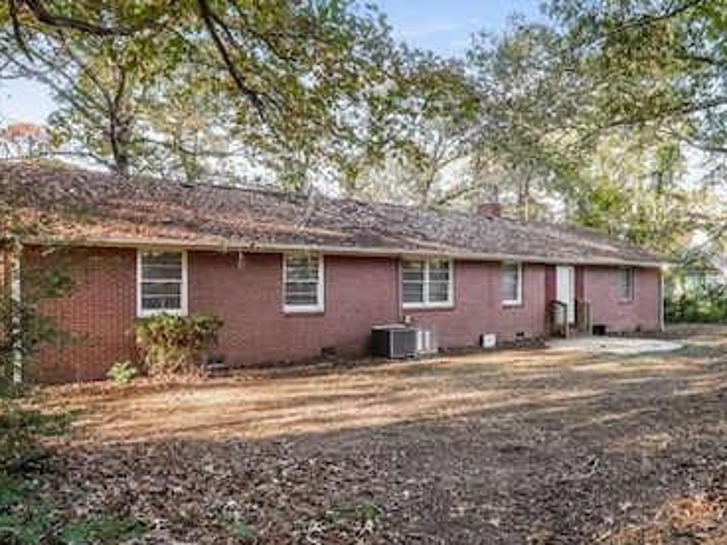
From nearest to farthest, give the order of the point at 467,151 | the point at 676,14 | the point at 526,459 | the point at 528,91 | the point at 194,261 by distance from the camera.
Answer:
the point at 526,459 → the point at 676,14 → the point at 528,91 → the point at 194,261 → the point at 467,151

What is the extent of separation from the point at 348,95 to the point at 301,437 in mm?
3560

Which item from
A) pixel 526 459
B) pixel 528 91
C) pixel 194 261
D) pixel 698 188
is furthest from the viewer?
pixel 698 188

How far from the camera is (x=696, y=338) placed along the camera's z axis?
50.7ft

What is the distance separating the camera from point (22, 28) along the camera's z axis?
6.65 meters

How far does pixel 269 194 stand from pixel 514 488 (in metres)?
11.5

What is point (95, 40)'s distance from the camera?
273 inches

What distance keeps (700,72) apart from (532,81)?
11.0 ft

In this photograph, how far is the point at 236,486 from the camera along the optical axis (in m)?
4.55

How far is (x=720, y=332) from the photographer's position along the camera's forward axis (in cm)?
1694

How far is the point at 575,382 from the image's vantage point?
884 centimetres

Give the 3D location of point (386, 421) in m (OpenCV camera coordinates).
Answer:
(0.30, 1.75, 6.74)

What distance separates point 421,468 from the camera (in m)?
4.90

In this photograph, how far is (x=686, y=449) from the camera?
4.91m

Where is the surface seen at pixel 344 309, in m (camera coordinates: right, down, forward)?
(-0.33, 0.81, 12.78)

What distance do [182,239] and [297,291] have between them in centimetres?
258

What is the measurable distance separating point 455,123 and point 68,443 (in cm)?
489

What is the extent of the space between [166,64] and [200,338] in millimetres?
5257

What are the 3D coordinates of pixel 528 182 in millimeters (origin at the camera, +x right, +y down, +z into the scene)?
(9134, -4914, 30826)

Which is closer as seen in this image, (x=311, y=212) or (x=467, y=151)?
(x=311, y=212)

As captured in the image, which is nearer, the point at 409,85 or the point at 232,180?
the point at 409,85

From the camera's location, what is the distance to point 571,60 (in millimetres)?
7713

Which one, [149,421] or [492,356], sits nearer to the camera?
[149,421]
